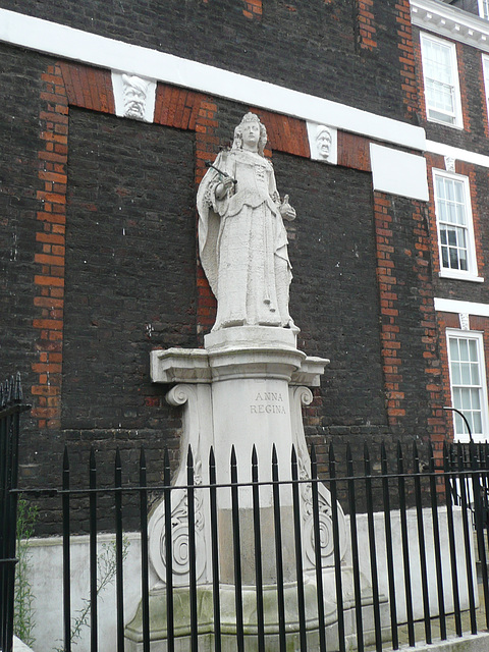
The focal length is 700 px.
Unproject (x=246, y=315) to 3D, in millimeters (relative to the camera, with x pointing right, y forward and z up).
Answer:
(14, 6281, 95)

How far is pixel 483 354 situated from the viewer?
14297 mm

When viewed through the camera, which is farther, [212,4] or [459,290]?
[459,290]

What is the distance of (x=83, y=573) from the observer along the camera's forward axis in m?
5.68

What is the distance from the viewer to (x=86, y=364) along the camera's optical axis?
6.20 metres

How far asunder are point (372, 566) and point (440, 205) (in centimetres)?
1120

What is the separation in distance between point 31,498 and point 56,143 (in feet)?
10.3

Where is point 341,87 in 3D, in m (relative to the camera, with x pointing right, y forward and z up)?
(1.16, 8.38, 2.84)

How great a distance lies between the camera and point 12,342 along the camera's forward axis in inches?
231

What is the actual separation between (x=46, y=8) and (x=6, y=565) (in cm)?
532

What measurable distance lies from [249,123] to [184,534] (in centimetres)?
385

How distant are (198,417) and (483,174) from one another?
11.2 meters

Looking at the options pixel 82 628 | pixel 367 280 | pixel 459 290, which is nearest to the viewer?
pixel 82 628

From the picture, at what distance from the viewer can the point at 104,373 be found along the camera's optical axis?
20.6ft

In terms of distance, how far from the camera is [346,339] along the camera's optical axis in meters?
7.82

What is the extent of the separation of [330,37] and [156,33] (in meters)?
2.35

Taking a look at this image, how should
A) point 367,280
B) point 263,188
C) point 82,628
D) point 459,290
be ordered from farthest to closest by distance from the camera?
1. point 459,290
2. point 367,280
3. point 263,188
4. point 82,628

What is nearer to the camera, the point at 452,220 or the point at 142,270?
the point at 142,270

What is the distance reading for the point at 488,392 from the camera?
46.3ft

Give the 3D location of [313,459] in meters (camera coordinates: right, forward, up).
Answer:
(0.43, 4.43, -0.84)

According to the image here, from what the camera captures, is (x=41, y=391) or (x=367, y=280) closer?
(x=41, y=391)

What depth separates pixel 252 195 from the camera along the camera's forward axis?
6.52 m

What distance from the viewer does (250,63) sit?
774 cm
